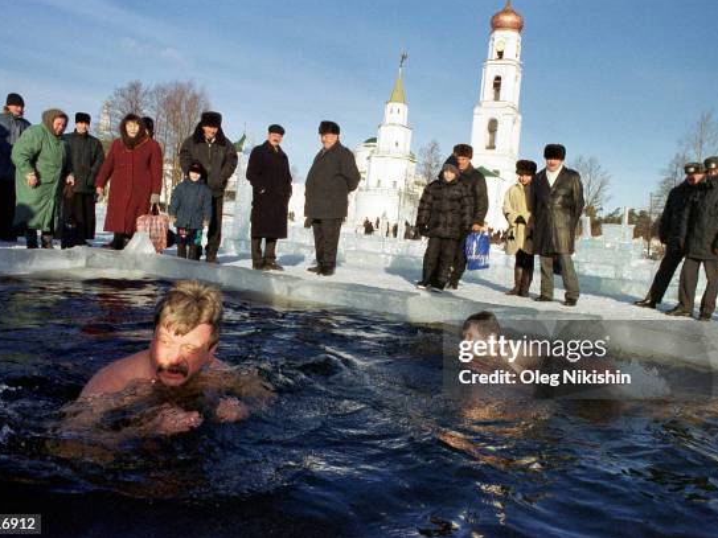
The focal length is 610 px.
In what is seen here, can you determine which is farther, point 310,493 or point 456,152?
point 456,152

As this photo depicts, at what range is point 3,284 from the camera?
6094 mm

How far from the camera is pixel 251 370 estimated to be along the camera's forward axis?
3.65 metres

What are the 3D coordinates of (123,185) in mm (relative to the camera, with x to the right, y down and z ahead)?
(-3055, -1082, 7975)

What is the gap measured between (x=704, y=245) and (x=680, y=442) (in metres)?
4.35

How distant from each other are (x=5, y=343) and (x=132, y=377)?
1642 millimetres

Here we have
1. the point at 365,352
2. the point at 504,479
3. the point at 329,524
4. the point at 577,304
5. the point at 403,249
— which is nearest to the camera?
the point at 329,524

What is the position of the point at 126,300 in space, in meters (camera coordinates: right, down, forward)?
(-2.24, 0.31, 5.91)

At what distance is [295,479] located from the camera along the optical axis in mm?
2334

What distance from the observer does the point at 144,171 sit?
26.4 ft

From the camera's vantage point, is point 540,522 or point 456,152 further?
point 456,152

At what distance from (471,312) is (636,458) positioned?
3070 millimetres

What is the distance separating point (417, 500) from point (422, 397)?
4.77ft

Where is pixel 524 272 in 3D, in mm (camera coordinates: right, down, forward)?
(2183, 53, 8008)

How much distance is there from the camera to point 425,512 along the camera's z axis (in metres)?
2.15

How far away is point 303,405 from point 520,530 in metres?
1.57

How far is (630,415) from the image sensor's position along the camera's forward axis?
355 cm

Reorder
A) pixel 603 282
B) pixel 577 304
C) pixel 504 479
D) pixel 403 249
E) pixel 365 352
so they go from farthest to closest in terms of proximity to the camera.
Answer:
pixel 403 249, pixel 603 282, pixel 577 304, pixel 365 352, pixel 504 479

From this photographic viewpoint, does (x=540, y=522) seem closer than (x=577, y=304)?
Yes

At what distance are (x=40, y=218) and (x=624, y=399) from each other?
7153mm

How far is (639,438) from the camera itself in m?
3.15

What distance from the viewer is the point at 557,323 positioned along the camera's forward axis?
18.0ft

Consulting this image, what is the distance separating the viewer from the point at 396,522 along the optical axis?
2044mm
